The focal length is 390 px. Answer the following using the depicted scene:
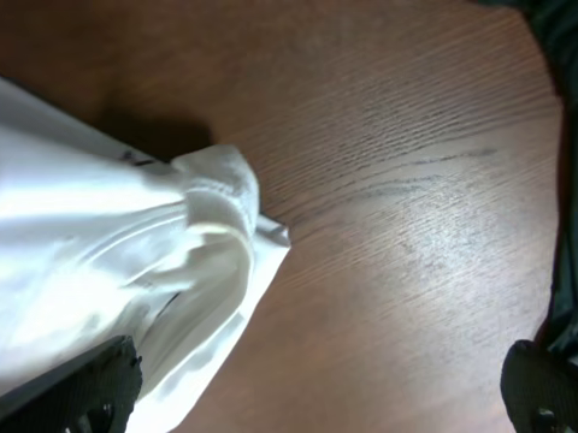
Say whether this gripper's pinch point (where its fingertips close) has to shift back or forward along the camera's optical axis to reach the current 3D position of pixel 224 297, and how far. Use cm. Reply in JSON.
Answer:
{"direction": "forward", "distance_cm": 9.9}

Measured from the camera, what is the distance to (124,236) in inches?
7.31

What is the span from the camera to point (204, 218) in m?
0.174

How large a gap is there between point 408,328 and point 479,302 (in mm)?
54

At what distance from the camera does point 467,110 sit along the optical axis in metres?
0.199

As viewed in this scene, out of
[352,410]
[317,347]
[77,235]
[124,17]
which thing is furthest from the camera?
[352,410]

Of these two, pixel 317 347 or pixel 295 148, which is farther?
pixel 317 347

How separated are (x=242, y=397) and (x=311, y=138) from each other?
0.174 meters

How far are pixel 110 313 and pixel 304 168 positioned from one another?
0.399ft

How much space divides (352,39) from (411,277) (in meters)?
0.143

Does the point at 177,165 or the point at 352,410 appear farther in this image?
the point at 352,410

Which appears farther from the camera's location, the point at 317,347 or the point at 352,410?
the point at 352,410

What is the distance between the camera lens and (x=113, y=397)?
0.089 metres

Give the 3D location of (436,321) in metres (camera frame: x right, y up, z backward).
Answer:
(0.101, -0.072, -0.260)

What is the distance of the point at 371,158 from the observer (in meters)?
0.202

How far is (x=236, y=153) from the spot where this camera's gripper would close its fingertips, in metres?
0.111

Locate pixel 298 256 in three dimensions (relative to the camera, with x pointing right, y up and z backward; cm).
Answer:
(0.6, -2.3, -21.9)

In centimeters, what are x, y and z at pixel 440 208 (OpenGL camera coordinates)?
(8.9, 0.5, -22.2)

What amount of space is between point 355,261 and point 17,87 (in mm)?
179

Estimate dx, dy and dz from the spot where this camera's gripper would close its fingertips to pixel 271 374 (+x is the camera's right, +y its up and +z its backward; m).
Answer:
(-0.018, -0.067, -0.158)

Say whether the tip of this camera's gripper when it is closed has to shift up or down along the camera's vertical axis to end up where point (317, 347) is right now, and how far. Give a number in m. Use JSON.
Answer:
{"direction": "down", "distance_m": 0.049}

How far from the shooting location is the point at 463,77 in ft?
0.629

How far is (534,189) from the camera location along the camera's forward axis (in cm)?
22.8

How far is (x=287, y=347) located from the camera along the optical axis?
245mm

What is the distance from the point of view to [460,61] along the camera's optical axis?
0.188m

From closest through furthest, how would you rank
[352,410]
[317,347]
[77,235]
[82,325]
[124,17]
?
[124,17]
[77,235]
[82,325]
[317,347]
[352,410]

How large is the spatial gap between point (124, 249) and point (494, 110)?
0.660 ft
